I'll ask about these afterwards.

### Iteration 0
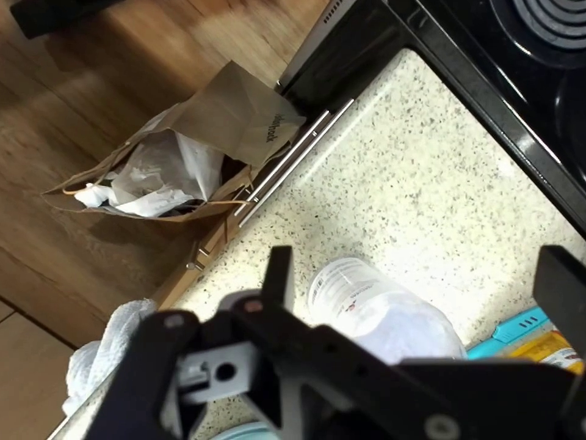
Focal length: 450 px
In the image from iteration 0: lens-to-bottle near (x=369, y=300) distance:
0.32 meters
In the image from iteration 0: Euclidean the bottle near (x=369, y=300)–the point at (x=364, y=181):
0.17 meters

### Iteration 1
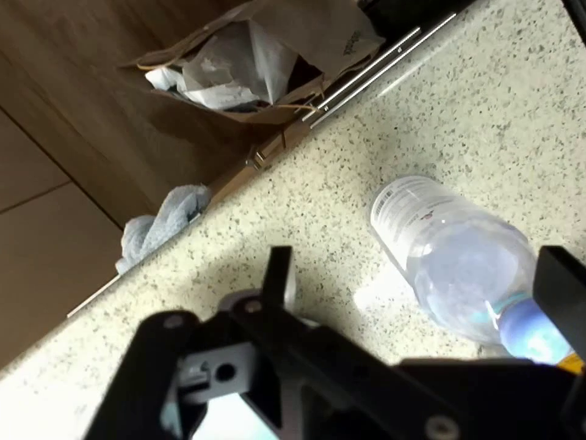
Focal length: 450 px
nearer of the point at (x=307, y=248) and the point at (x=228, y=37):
The point at (x=307, y=248)
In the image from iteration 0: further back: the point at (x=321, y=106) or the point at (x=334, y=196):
The point at (x=321, y=106)
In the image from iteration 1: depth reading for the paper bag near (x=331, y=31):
0.81 meters
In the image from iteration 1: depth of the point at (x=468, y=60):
0.41 meters
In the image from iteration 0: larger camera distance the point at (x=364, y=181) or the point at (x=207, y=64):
The point at (x=207, y=64)
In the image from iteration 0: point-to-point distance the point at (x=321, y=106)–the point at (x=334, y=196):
0.49 meters
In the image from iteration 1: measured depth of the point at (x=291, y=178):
0.44 meters
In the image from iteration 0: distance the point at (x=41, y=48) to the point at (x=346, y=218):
1.07 meters
